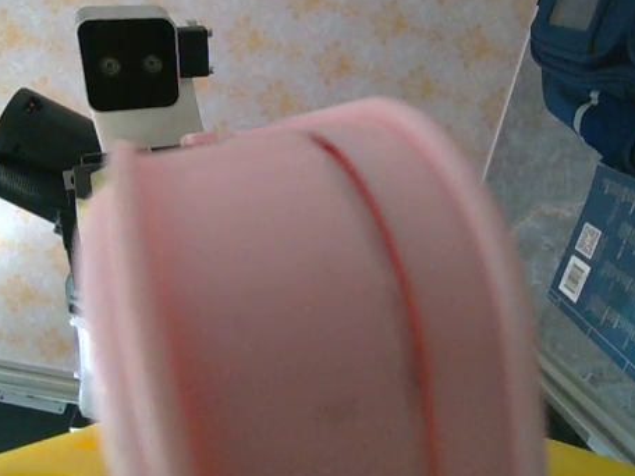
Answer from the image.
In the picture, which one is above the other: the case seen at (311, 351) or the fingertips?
The case seen at (311, 351).

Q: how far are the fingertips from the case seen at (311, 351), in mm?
46 mm.

